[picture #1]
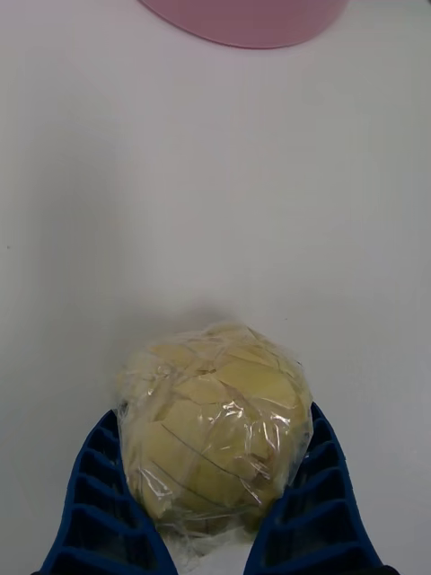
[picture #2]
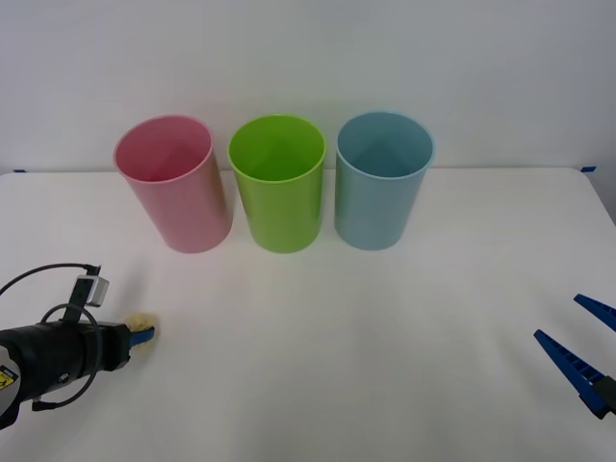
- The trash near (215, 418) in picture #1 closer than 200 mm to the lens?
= Yes
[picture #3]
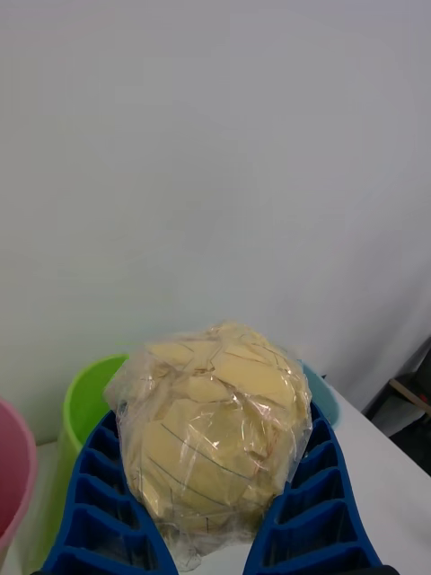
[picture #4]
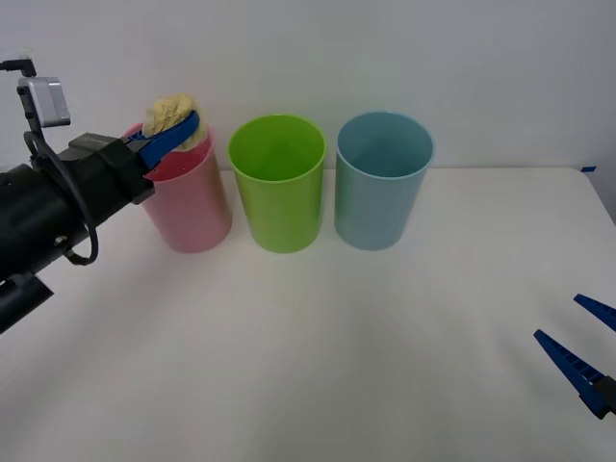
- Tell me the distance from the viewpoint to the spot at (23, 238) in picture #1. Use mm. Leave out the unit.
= 135
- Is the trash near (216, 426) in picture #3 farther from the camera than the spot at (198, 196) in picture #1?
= No
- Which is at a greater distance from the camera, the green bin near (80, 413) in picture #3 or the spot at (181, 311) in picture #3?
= spot at (181, 311) in picture #3
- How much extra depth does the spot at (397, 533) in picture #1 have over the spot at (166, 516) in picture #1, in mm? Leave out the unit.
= 48
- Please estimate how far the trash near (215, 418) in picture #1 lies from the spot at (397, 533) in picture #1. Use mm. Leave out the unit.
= 104
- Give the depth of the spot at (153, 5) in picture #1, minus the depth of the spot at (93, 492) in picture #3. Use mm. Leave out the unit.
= 75
